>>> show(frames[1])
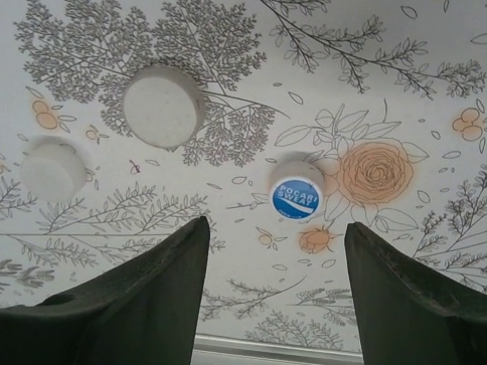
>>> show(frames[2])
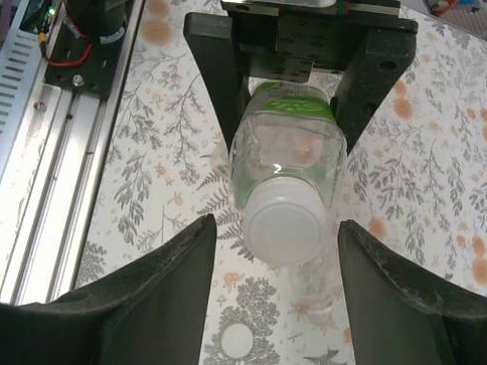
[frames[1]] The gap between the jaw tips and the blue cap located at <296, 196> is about 58 millimetres.
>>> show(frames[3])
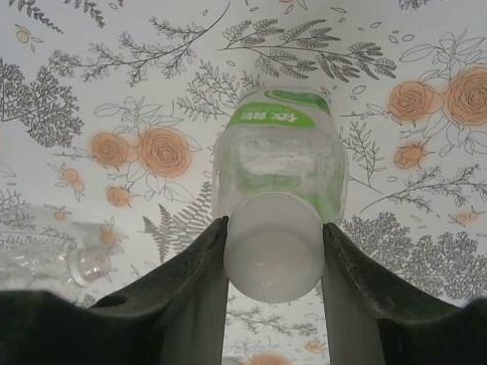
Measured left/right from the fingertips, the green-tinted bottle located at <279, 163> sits 1 millimetre right.
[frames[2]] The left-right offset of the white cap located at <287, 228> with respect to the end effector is 4 millimetres right.
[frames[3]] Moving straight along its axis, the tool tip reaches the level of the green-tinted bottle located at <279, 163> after 27 millimetres.
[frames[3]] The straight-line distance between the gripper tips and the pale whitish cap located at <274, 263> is 26 millimetres.
